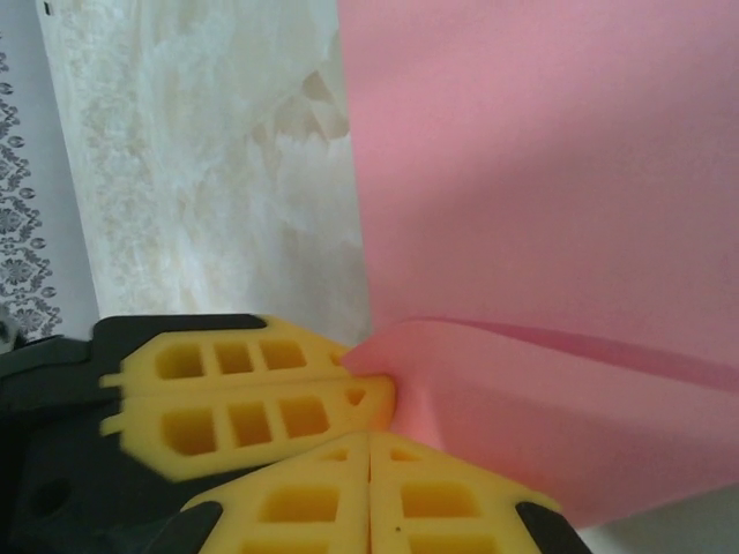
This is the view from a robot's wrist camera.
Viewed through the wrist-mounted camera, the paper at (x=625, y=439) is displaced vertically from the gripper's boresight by 18mm up.
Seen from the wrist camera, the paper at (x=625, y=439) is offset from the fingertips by 40mm to the right.
